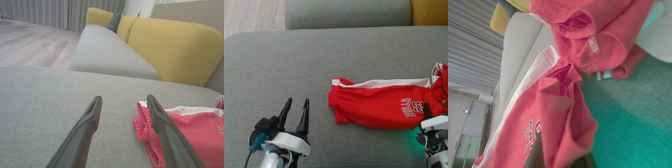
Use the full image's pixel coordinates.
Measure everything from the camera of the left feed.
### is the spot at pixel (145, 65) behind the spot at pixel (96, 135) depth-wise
Yes.

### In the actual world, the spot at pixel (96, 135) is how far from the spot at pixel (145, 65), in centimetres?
64.3 cm.

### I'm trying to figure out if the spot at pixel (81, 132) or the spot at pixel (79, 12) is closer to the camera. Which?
The spot at pixel (81, 132).

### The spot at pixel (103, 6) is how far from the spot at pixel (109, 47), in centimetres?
306.1 cm.

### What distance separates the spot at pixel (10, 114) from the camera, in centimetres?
22.5 cm.

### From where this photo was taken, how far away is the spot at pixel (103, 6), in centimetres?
328.8 cm.

